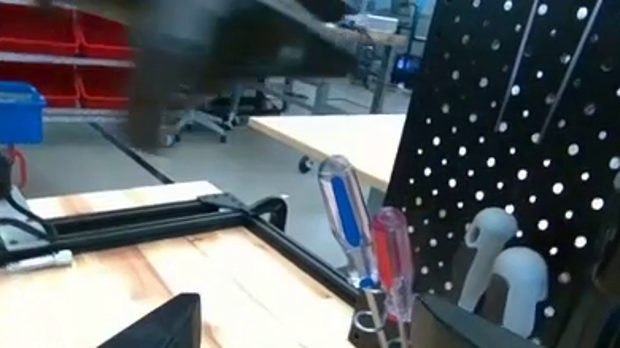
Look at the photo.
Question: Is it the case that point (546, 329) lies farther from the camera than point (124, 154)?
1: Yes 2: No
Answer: 2: No

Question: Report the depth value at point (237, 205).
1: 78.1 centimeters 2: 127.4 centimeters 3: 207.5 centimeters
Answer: 1: 78.1 centimeters

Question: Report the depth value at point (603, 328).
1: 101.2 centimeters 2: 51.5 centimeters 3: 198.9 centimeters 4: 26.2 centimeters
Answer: 4: 26.2 centimeters

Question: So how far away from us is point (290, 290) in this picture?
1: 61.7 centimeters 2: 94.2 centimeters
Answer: 1: 61.7 centimeters

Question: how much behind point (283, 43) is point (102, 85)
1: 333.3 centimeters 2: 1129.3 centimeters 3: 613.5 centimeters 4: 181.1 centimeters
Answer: 1: 333.3 centimeters

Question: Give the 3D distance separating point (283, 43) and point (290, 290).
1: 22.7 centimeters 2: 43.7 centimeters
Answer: 2: 43.7 centimeters

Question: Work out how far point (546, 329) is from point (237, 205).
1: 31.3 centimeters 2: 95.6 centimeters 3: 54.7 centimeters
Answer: 3: 54.7 centimeters

